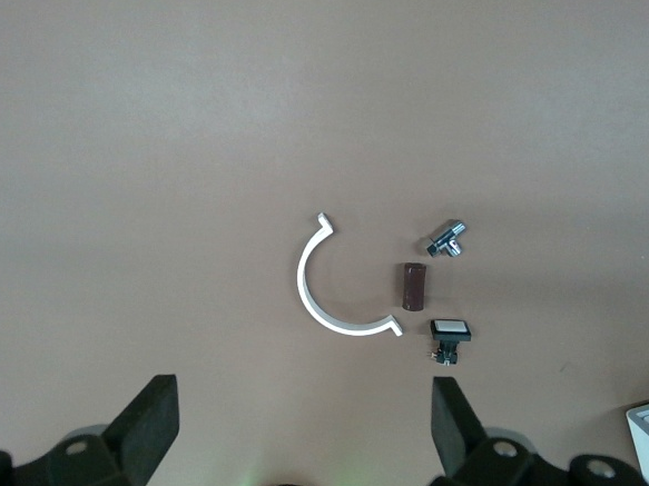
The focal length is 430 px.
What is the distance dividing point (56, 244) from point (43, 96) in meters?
0.203

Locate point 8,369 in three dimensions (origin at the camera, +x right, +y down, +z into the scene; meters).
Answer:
(-0.486, 0.195, 0.668)

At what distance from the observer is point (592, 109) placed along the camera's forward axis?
1.749ft

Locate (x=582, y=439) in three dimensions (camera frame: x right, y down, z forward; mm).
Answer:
(385, 294, 634)

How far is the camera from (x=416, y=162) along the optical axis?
1.843 ft

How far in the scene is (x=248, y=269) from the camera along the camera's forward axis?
23.96 inches

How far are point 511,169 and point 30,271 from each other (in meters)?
0.690

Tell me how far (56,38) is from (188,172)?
0.239 metres

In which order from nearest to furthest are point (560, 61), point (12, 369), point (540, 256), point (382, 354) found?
point (560, 61) → point (540, 256) → point (382, 354) → point (12, 369)

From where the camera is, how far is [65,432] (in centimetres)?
68.7

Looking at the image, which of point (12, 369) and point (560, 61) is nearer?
point (560, 61)

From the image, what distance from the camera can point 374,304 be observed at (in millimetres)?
608

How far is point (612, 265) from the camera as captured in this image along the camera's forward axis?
575 mm

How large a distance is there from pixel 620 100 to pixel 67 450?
64.8cm

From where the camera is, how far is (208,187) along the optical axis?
587mm

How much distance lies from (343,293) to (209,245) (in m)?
0.198

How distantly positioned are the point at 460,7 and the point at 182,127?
0.383m

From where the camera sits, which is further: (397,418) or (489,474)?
(397,418)

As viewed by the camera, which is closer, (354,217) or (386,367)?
(354,217)

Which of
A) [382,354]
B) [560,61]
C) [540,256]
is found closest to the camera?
[560,61]

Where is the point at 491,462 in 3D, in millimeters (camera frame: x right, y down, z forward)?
(39, 51, 100)

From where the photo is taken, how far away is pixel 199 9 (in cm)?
53.9

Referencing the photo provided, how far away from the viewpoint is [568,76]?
1.727 feet
